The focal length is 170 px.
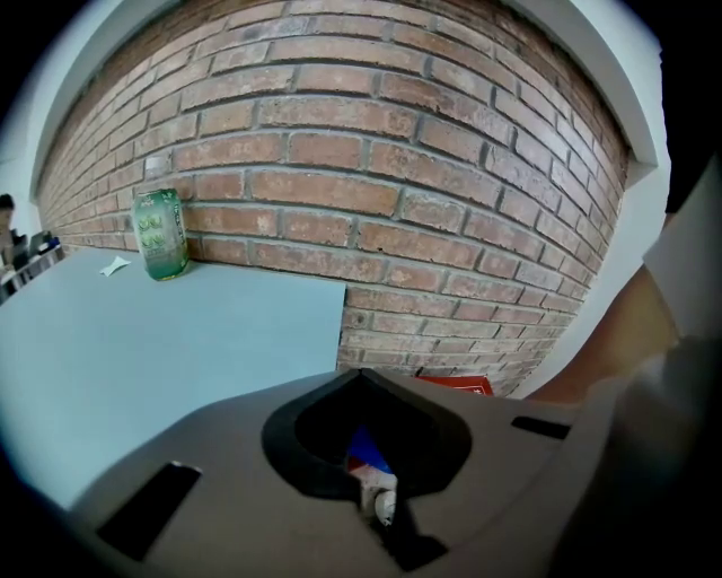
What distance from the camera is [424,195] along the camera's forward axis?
239 mm

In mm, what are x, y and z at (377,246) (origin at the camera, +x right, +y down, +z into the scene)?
(26, -67, 278)

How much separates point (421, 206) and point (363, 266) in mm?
138

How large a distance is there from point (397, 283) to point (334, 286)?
0.12 metres

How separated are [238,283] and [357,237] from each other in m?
0.21

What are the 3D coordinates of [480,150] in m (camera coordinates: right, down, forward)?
(0.192, -0.221, 0.199)

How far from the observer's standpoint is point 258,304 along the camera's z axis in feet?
0.71

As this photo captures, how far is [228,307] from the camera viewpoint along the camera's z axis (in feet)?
0.65

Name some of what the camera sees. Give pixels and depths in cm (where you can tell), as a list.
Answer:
- brick wall (371, 169): 22.1 cm
- paper scrap (116, 265)
- box (458, 386)
- green jar (159, 231)

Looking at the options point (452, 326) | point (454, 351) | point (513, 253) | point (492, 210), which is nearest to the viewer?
point (492, 210)

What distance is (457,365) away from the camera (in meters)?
0.46

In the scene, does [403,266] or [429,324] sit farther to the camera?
[429,324]

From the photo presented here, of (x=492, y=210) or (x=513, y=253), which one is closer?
(x=492, y=210)

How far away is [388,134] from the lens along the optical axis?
0.20 meters

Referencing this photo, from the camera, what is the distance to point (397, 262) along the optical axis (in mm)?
293

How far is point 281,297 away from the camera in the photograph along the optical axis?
0.781 feet

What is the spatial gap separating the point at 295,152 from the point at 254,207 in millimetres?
107

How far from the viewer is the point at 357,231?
0.873ft
